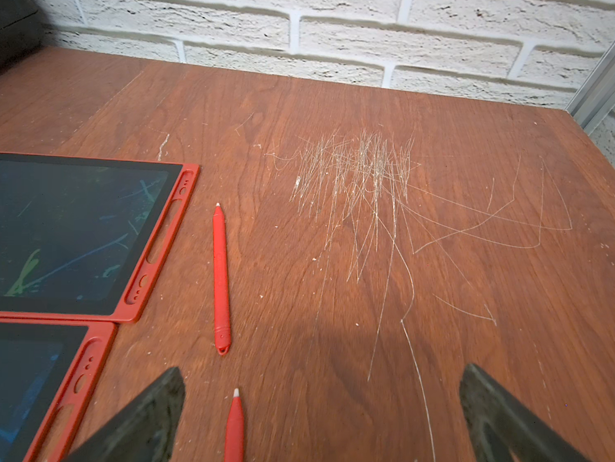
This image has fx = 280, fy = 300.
> Estimate the camera's range to the spot at (225, 101). No need to be exact. Say it as you would aloud.
Thirty-four centimetres
> Can you see whether the spot at (395, 145) or the spot at (221, 239) is farther from the camera?
The spot at (395, 145)
> Is the spot at (457, 146) in front of the spot at (257, 299), as seen from the camera?
Nope
> What's the length of the vector from the spot at (221, 239) to the spot at (225, 101)? No need to be exact. Say it as you would aloud.
Twenty centimetres
> How far away does the spot at (579, 378) sit from the point where this was shot? No need to be exact. Say it as you would aloud.
Sixteen centimetres
> How much distance separates the camera from the spot at (481, 30)? No need to be exact. Say it as you would aloud.
Thirty-three centimetres
